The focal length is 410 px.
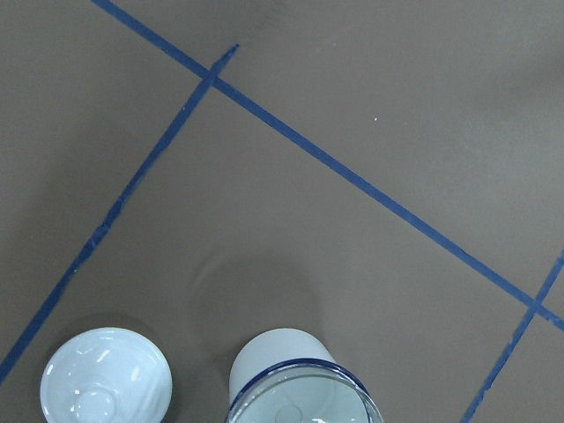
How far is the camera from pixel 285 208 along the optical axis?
0.379m

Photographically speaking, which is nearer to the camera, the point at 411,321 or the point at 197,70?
the point at 197,70

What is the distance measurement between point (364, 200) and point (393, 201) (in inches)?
1.14

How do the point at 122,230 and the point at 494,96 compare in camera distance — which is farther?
the point at 494,96

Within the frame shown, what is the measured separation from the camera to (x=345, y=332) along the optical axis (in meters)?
0.389

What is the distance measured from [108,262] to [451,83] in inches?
14.27

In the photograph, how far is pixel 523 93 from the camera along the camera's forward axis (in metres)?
0.413

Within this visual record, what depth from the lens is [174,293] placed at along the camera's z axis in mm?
365

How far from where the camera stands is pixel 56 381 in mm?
339

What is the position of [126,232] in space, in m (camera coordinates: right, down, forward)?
(-0.136, 0.016, 0.358)

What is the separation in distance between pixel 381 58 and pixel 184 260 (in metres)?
0.264

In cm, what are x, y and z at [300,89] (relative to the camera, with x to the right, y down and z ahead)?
(1.6, -11.5, 37.9)

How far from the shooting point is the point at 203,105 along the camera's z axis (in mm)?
366

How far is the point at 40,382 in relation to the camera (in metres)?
0.350

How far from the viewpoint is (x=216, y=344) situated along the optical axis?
14.63 inches

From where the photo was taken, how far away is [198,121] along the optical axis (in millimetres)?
366

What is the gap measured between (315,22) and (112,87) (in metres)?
0.193

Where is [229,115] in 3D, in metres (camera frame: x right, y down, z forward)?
(-0.048, -0.089, 0.370)

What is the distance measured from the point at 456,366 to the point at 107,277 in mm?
343

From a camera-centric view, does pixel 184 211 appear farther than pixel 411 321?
No

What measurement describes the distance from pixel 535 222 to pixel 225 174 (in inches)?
12.45
